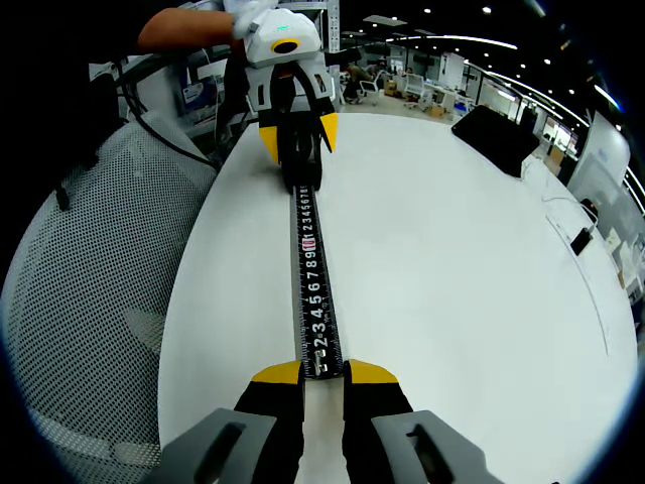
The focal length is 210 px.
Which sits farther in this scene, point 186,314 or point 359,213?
point 359,213

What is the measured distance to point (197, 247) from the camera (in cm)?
19.2

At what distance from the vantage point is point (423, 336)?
0.138 metres

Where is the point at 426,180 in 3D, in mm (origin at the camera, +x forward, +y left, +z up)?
(260, -142, 104)

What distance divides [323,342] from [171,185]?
10.20 inches

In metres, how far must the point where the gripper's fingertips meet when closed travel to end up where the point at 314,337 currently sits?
0.015

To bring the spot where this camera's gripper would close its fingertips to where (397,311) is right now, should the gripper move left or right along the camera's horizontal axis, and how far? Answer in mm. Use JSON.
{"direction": "right", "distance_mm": 51}

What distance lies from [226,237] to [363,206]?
14.7cm

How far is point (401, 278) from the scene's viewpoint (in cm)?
16.9

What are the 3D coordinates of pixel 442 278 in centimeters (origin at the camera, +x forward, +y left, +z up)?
(16.7, -10.4, -2.1)

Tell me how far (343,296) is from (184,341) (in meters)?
0.133

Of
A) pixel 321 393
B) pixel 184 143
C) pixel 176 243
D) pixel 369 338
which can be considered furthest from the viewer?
pixel 184 143

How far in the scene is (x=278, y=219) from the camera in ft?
0.698

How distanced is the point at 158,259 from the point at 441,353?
11.00 inches

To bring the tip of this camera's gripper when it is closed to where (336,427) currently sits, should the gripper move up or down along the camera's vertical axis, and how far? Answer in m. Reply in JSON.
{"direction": "down", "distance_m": 0.045}

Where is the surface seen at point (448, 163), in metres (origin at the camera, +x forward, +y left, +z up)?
(0.302, -0.216, 0.160)

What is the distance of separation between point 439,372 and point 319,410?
0.087m

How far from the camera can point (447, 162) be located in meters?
0.304

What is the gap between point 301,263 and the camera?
0.166 meters

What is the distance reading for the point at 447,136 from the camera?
1.320 feet

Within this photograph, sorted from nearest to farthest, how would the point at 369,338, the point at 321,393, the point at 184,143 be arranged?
the point at 321,393 → the point at 369,338 → the point at 184,143

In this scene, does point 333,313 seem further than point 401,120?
No

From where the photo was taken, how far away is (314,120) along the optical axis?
0.212m

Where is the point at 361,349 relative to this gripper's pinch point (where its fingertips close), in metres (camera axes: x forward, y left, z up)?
(0.009, -0.021, -0.002)

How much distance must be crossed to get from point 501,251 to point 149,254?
39.1 cm

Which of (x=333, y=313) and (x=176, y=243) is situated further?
(x=176, y=243)

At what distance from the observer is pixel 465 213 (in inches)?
8.72
